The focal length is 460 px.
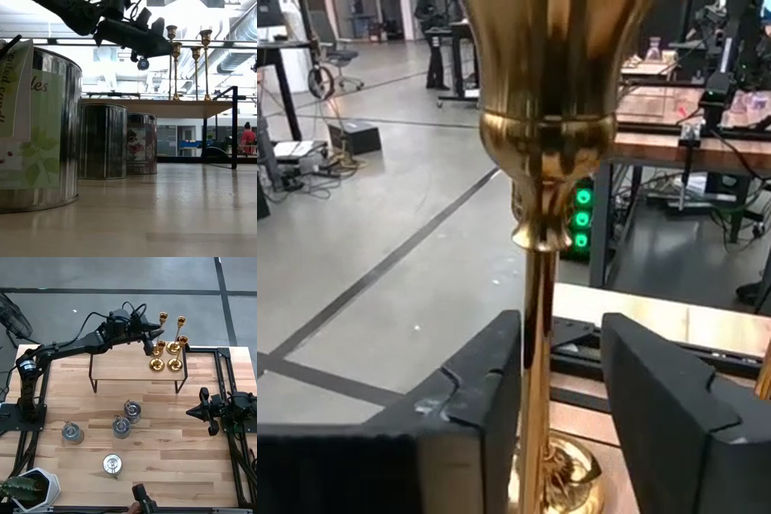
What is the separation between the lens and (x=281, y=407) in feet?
5.21

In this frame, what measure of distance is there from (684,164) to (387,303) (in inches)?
55.34

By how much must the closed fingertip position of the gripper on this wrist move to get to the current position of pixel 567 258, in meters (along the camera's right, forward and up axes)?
(0.245, 2.114, 0.010)

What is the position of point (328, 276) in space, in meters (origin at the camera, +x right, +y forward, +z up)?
(-0.933, 2.348, -0.097)

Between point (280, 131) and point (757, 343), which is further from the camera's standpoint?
point (280, 131)

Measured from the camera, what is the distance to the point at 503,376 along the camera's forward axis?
0.08m

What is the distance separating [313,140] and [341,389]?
106.31 inches

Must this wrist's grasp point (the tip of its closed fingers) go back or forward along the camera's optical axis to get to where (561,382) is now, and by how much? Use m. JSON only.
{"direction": "forward", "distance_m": 0.395}

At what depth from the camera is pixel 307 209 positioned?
10.124 ft

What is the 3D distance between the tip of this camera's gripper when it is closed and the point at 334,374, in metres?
1.80

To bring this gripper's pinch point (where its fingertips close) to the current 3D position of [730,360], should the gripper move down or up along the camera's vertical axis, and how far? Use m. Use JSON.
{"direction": "down", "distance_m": 0.094}

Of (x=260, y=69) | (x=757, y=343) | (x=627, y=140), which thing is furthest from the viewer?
(x=260, y=69)

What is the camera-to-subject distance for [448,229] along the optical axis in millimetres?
2763

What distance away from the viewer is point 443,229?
2.77 meters

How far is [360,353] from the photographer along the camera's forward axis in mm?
1820

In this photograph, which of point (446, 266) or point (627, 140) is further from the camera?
point (446, 266)

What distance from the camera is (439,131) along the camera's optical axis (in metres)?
4.63

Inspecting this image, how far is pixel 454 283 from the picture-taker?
2.25 meters

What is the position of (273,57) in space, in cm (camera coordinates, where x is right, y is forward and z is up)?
(-171.1, 331.1, 141.8)

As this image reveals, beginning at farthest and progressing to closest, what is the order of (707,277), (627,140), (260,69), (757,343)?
1. (260,69)
2. (707,277)
3. (627,140)
4. (757,343)

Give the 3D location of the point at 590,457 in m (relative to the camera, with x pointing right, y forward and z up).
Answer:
(0.043, 0.258, -0.113)

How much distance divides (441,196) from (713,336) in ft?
9.22

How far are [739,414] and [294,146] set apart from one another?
157.47 inches

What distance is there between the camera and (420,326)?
1.96 metres

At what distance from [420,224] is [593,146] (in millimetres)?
2818

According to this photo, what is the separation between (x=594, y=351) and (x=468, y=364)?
47.6 cm
